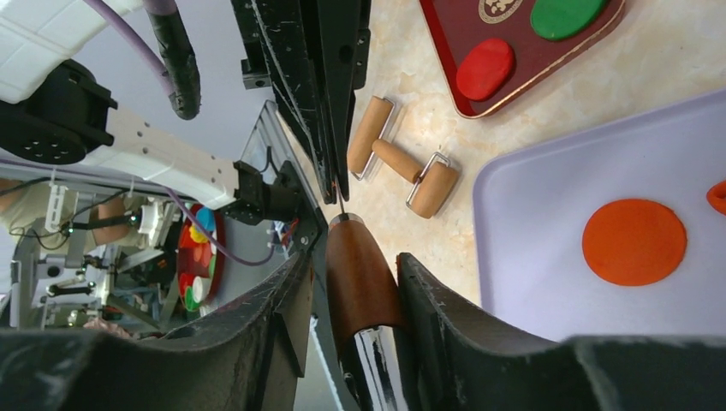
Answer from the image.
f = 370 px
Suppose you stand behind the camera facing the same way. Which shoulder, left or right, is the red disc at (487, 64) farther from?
left
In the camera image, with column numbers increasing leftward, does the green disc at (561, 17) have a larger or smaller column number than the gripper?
smaller
